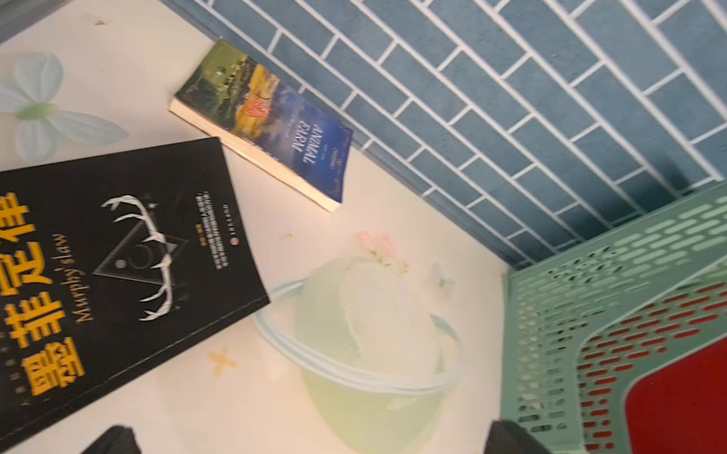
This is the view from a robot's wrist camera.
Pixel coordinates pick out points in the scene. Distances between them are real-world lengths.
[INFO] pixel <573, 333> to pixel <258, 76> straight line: 481mm
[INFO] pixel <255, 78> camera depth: 457mm
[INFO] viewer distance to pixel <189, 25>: 447mm
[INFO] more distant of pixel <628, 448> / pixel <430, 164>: pixel <430, 164>
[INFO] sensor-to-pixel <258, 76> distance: 461mm
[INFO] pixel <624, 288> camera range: 477mm
